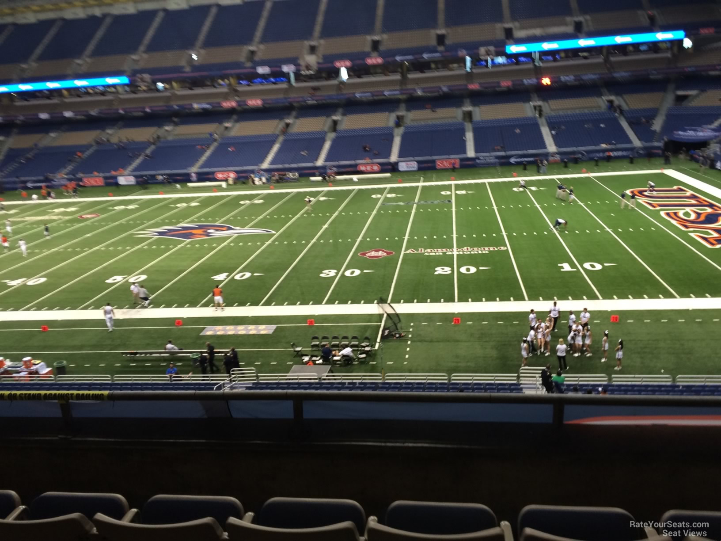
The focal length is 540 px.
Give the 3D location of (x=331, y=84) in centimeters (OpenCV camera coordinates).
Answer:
(-335, -2125, 6209)

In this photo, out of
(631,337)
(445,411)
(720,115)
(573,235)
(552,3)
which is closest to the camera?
(445,411)

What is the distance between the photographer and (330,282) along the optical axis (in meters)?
22.9

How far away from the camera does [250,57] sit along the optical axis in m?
63.5

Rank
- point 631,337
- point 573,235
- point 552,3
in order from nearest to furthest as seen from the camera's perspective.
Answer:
point 631,337, point 573,235, point 552,3

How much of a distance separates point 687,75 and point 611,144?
14.2m

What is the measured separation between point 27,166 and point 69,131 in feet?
25.6

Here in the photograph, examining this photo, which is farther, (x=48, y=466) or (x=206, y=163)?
(x=206, y=163)

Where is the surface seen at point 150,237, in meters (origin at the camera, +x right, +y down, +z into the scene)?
(-12.34, -1.94, 32.03)

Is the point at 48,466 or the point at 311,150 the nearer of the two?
the point at 48,466

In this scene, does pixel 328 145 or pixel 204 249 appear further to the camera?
pixel 328 145

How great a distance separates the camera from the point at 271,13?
68.1 m

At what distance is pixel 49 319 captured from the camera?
21.3 meters

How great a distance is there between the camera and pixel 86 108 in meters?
64.7

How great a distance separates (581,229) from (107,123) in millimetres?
56736

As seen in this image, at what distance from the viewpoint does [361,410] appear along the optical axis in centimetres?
373

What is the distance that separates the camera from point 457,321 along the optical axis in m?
18.3

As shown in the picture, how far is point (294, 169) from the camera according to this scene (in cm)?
5097

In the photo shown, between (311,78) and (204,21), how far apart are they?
17534 mm

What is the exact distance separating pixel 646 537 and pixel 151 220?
3750 cm

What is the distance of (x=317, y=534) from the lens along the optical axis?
254 centimetres

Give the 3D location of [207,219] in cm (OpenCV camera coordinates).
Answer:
(-1001, -337, 3559)

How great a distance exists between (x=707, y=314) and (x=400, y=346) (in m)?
9.97
